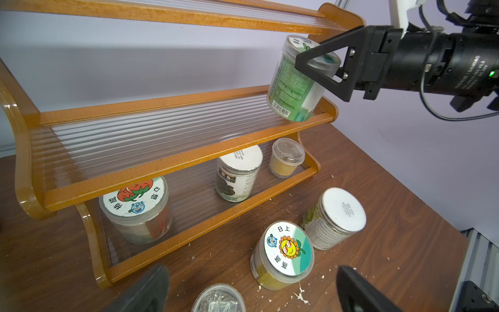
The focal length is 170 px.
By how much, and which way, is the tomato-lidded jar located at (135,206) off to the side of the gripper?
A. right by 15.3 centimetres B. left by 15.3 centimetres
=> B. left by 15.3 centimetres
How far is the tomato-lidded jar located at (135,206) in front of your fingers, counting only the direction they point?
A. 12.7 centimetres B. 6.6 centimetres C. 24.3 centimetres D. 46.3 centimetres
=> A. 12.7 centimetres
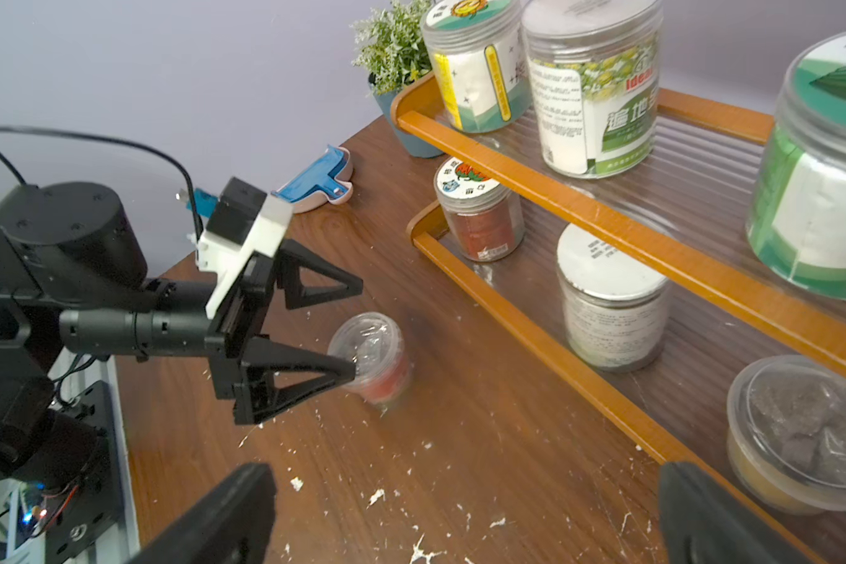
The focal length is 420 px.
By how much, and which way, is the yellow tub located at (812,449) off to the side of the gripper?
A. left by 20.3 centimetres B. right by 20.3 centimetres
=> B. right by 20.3 centimetres
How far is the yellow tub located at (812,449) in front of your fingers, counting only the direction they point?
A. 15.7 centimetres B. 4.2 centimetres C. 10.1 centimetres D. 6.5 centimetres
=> C. 10.1 centimetres
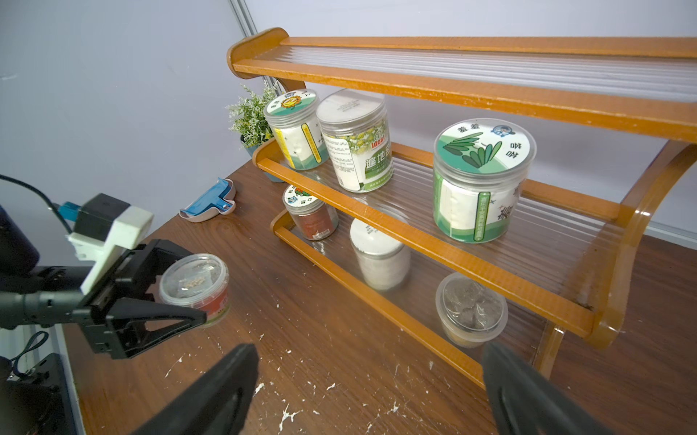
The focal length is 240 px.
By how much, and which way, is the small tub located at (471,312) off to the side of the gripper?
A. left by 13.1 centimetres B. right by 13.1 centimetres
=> B. right by 13.1 centimetres
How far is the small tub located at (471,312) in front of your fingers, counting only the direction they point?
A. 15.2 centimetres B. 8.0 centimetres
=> A. 15.2 centimetres
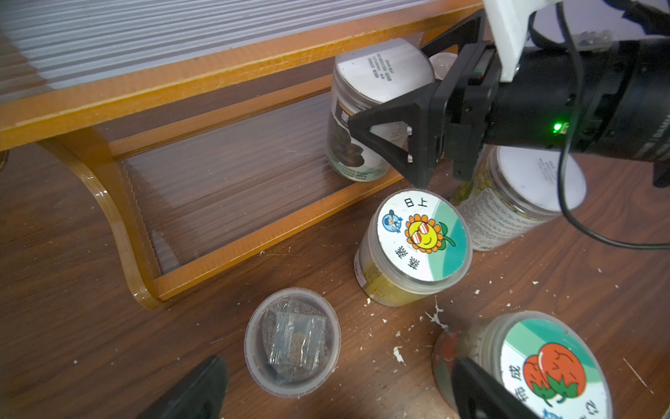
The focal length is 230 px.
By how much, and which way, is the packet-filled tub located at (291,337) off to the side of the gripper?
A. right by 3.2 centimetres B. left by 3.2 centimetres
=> B. left by 3.2 centimetres
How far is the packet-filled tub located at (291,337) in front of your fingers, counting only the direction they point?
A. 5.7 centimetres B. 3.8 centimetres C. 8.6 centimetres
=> A. 5.7 centimetres
